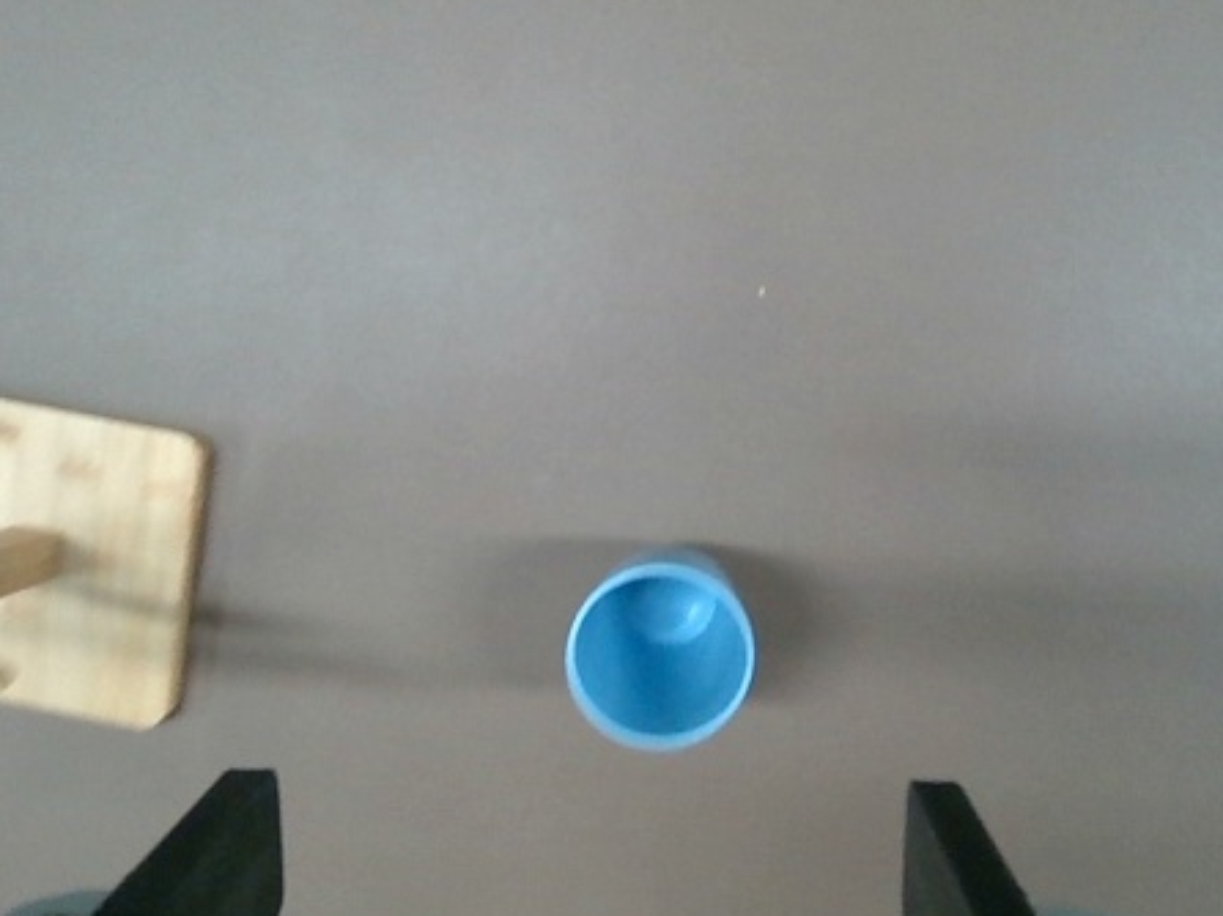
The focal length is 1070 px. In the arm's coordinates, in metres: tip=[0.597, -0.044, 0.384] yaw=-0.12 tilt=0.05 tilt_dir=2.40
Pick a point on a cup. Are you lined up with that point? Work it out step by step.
Cup: pixel (662, 654)
Going straight down, the gripper lands at: (676, 514)
Gap right in the picture ≈ -0.008 m
Gap up in the picture ≈ -0.071 m
Picture right, in the arm's axes = (cos(yaw), sin(yaw)) = (cos(-0.12), sin(-0.12)) = (0.993, -0.120)
Picture up, in the arm's axes = (-sin(yaw), cos(yaw)) = (0.120, 0.993)
Move = gap right × picture right + gap up × picture up = -0.008 × (0.993, -0.120) + (-0.071) × (0.120, 0.993) = (-0.016, -0.070) m
New position = tip + move = (0.597, -0.044) + (-0.016, -0.070) = (0.581, -0.114) m
Distance to move = √((-0.016)² + (-0.070)²) = 0.072 m
Lined up (within 0.02 m)? 0.072 ≥ 0.02, so no
